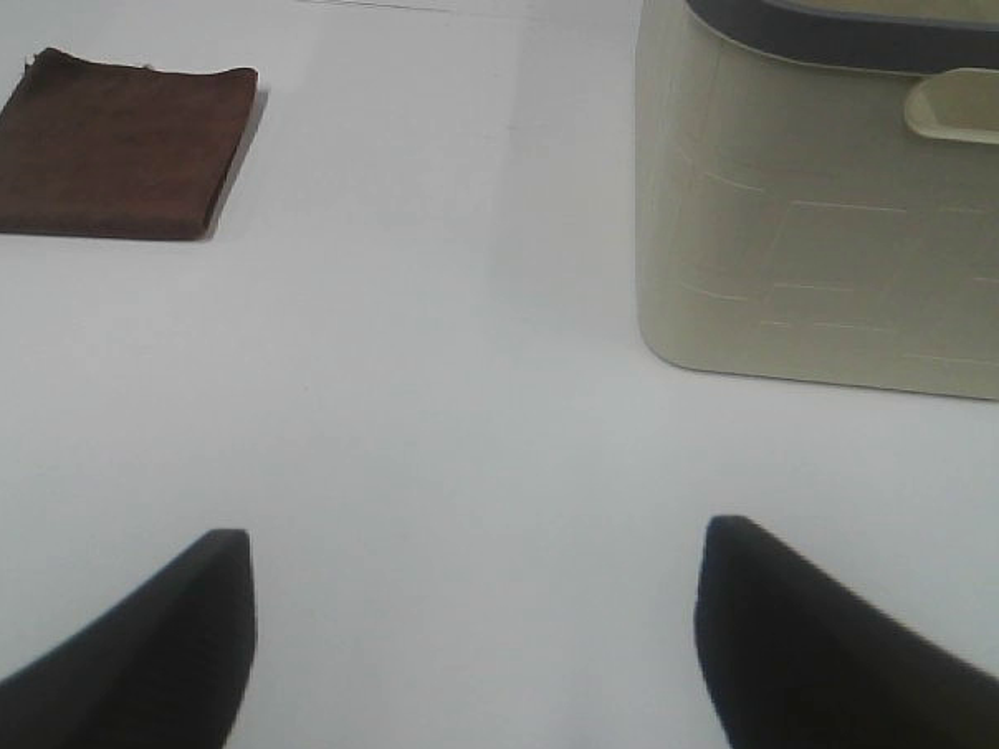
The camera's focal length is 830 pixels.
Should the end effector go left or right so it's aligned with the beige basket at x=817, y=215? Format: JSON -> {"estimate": "right"}
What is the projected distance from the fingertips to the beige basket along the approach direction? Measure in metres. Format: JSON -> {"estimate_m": 0.248}
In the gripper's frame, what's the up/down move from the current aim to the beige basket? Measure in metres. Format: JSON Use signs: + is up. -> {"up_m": 0.007}
